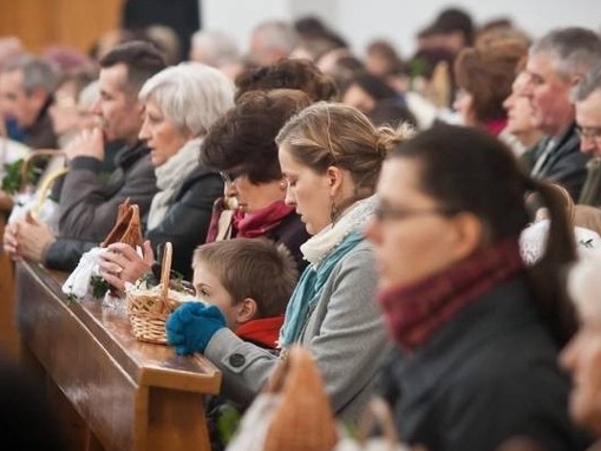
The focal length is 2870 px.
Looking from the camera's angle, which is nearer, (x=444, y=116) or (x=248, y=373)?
(x=248, y=373)

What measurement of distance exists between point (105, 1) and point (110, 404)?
795 inches

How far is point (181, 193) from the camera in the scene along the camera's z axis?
913 cm

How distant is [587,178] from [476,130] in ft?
15.6

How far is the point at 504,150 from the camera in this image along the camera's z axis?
4779mm

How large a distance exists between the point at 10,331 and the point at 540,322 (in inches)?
310

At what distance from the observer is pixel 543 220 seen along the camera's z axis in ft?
23.3

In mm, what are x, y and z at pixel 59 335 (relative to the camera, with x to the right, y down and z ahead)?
(-736, 337, 8773)

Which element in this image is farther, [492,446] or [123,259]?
[123,259]

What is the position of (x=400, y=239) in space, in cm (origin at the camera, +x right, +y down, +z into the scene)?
(16, 2, 468)

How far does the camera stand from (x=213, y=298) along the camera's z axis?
7.44 meters

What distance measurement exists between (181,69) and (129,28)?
13578 millimetres

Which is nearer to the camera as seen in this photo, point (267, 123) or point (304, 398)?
point (304, 398)

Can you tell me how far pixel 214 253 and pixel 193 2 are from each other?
1674cm

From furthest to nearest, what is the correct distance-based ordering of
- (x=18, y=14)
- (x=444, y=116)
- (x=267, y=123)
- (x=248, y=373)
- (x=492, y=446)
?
(x=18, y=14)
(x=444, y=116)
(x=267, y=123)
(x=248, y=373)
(x=492, y=446)

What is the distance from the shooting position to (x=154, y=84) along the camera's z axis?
9702mm

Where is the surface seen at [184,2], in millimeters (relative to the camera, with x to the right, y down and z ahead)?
(-969, -1865, 24019)

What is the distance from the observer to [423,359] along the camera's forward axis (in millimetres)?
4707

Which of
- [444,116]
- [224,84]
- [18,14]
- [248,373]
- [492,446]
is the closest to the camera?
[492,446]

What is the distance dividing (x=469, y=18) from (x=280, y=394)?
12465 millimetres

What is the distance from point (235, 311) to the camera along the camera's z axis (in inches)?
295

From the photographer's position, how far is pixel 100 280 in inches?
323

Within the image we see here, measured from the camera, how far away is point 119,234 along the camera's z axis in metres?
8.54
